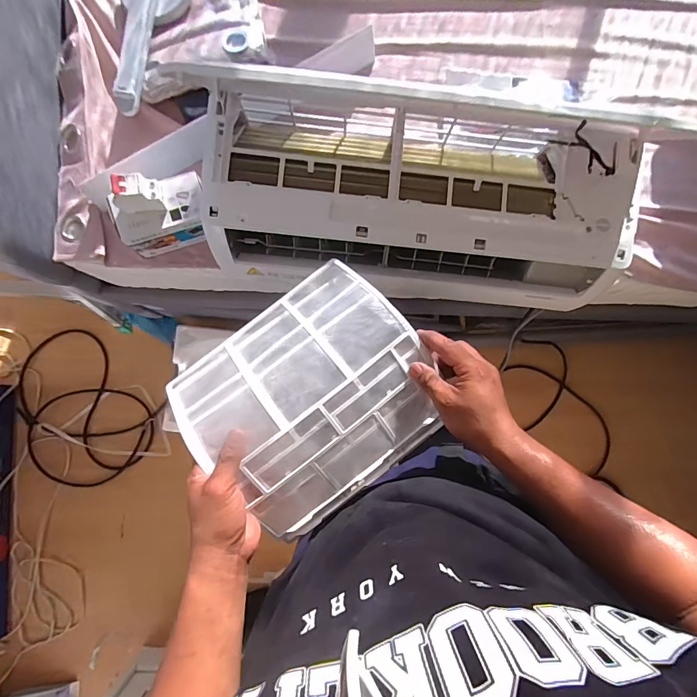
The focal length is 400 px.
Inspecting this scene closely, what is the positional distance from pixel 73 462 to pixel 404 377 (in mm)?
1319

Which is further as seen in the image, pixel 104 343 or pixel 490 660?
pixel 104 343

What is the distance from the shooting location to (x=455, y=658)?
0.183 metres

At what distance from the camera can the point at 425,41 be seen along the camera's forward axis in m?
0.873

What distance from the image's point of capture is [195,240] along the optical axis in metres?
0.809

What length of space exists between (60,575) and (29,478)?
0.330 m

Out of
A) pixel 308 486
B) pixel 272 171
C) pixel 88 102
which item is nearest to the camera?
pixel 308 486

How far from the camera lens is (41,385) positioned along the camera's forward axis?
4.473 feet

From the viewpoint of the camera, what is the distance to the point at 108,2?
0.870m

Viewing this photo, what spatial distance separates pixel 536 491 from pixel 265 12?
3.466 feet

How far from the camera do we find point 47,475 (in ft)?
4.268

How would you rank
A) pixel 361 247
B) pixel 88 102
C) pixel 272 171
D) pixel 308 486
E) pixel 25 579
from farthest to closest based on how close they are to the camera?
pixel 25 579 > pixel 88 102 > pixel 361 247 > pixel 272 171 > pixel 308 486

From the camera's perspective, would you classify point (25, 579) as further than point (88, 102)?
Yes

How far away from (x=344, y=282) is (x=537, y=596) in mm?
418

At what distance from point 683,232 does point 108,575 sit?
1867mm

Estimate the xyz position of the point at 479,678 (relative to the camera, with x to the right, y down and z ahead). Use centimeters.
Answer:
(5.9, 14.8, 17.1)

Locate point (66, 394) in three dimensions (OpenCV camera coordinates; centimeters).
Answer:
(-94.1, 15.6, 135.3)

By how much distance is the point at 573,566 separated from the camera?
0.328 meters

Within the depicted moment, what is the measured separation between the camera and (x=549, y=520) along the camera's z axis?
38.4 cm

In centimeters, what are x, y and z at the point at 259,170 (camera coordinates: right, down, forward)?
(-14.7, -29.6, 67.7)

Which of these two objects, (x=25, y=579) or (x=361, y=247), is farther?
(x=25, y=579)

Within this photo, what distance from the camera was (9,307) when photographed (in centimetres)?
136.7

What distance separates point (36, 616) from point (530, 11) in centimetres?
215.2
